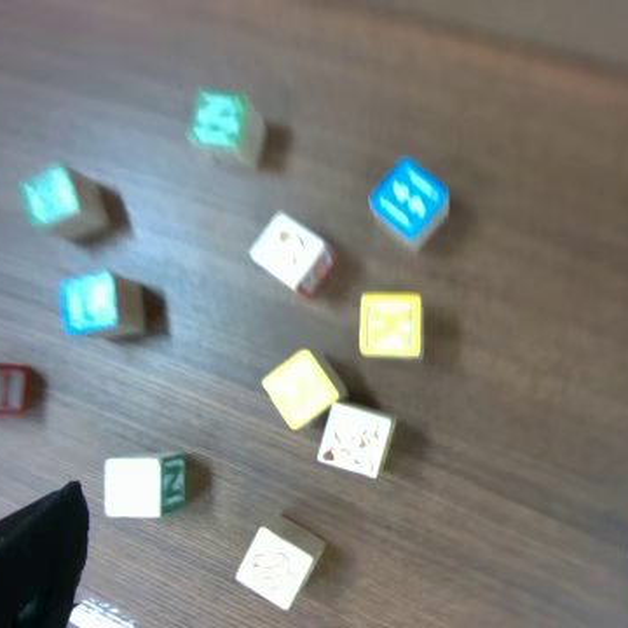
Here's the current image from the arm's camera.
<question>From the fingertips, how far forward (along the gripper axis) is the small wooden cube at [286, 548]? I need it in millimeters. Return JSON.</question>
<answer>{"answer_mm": 132}</answer>
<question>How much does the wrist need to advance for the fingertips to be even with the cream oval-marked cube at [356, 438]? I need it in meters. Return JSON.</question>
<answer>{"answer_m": 0.157}</answer>
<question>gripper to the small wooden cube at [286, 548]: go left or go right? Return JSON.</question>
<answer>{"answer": "left"}</answer>
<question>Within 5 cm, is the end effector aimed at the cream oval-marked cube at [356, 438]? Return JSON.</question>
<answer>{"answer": false}</answer>
